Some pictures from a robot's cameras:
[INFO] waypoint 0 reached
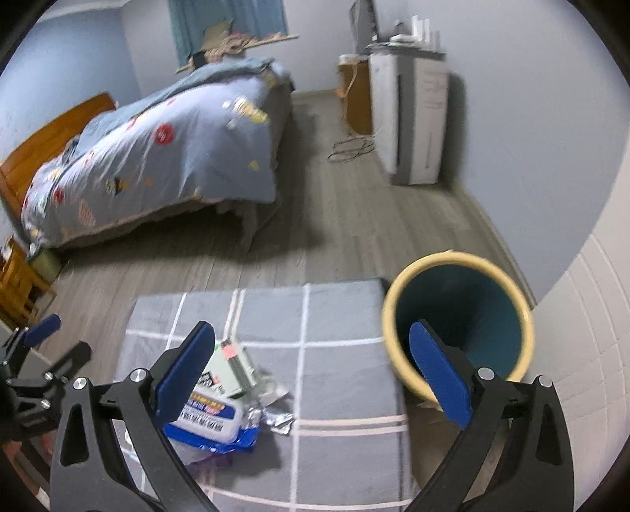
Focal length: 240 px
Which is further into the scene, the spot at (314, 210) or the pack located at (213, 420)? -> The spot at (314, 210)
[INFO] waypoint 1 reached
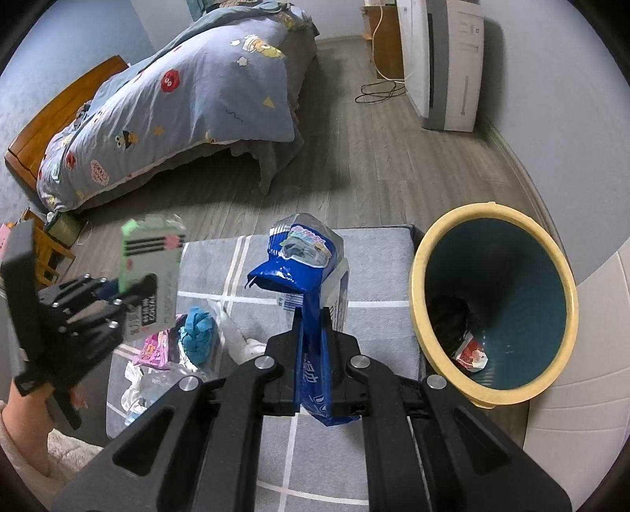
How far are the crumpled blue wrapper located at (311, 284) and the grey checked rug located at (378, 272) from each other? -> Around 8 in
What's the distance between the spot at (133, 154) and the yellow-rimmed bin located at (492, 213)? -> Around 43 in
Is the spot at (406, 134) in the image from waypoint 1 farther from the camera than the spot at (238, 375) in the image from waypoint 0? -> Yep
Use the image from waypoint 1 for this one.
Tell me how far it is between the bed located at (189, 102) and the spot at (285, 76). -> Around 12 in
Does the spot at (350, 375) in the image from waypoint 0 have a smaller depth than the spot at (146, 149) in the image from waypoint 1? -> Yep
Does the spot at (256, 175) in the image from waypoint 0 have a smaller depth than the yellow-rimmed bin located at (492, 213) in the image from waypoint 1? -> Nope
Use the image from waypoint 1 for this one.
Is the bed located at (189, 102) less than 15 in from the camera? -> Nope
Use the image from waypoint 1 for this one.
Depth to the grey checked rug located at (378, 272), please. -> Around 12 in
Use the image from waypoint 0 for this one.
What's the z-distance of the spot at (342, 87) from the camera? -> Around 49 in
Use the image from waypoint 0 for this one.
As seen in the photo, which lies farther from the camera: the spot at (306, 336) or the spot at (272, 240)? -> The spot at (272, 240)
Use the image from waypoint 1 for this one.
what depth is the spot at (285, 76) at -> Around 19 in
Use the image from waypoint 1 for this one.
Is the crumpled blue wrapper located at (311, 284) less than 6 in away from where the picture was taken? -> Yep
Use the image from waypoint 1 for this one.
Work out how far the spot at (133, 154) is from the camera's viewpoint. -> Around 27 in
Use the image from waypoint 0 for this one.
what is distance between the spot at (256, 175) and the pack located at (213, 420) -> Around 25 in
